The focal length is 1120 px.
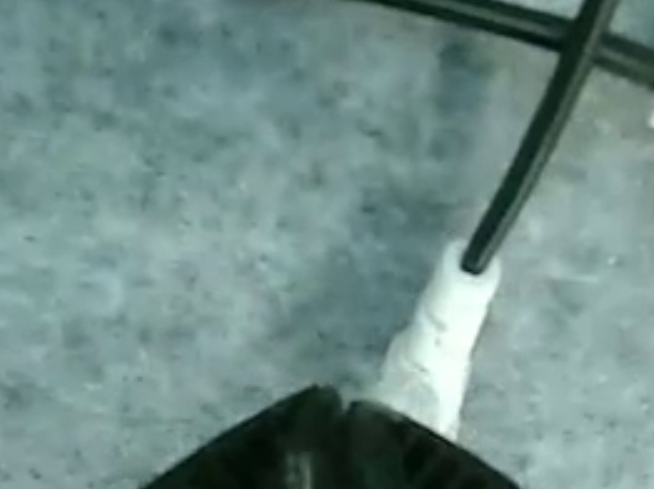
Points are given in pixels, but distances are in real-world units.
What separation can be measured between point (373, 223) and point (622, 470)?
0.179ft

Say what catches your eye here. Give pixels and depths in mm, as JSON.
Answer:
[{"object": "plug", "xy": [430, 338], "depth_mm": 144}]

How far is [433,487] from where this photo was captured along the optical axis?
0.373 ft

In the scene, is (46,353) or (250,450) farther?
(46,353)

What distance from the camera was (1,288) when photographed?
0.150m

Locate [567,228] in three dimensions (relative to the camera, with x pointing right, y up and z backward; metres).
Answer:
(0.030, 0.002, -0.137)

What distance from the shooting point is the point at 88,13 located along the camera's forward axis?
0.128 m

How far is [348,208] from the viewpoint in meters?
0.139

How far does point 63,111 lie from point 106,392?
43 millimetres

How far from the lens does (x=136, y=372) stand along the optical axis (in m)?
0.157

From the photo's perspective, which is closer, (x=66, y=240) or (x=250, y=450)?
(x=250, y=450)

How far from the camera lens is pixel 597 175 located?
0.133 meters

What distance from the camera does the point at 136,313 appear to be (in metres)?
0.151

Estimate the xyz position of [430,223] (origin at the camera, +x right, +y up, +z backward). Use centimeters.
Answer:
(1.3, 0.3, -13.9)

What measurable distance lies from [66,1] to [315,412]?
53 mm

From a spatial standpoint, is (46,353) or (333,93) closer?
(333,93)

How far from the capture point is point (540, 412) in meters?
0.155
